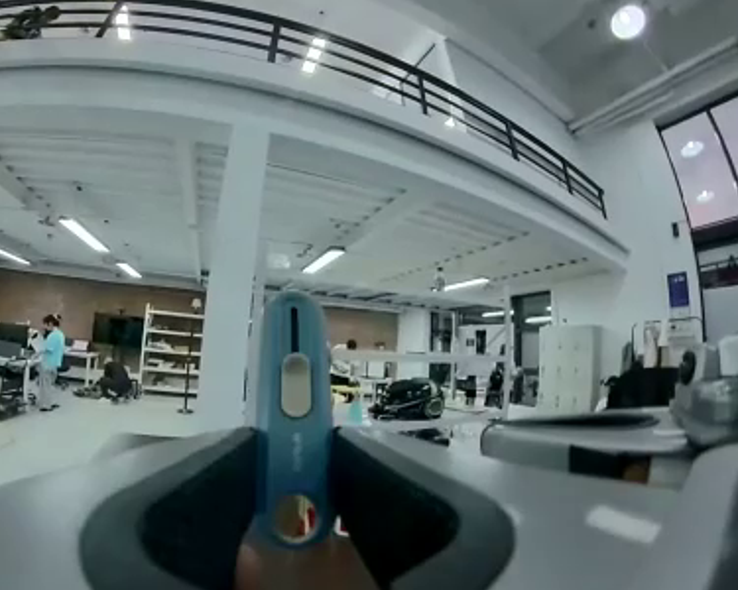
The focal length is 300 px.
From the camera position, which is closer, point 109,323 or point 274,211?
point 274,211

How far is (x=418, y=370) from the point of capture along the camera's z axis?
21.838 feet

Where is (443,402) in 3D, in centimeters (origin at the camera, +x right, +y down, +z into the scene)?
(49.8, 68.8, 190.7)

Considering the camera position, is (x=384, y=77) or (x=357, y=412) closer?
(x=357, y=412)

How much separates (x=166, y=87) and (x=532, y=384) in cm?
655.6

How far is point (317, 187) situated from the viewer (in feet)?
8.189

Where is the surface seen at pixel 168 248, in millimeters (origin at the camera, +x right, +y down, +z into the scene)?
(-3136, -748, 3958)

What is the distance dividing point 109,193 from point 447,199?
126.25 inches

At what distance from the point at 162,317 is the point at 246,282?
4.899 m

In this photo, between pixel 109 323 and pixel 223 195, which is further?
pixel 109 323

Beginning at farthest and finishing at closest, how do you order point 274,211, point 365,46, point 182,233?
point 182,233, point 274,211, point 365,46

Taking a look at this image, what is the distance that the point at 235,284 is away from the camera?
48.43 inches

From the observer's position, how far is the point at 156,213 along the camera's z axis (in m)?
2.756

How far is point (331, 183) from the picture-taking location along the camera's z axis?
96.58 inches

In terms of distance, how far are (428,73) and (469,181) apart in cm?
121.7

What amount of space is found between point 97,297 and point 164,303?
141.7cm

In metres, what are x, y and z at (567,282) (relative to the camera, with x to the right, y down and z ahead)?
(3.414, -0.204, 4.883)

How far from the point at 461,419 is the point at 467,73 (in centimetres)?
363.1

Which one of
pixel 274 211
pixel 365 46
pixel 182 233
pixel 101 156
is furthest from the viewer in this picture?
pixel 182 233

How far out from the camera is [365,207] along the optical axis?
2.903 metres

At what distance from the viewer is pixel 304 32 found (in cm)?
183.7

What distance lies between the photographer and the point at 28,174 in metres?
1.533

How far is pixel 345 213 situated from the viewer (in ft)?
9.994
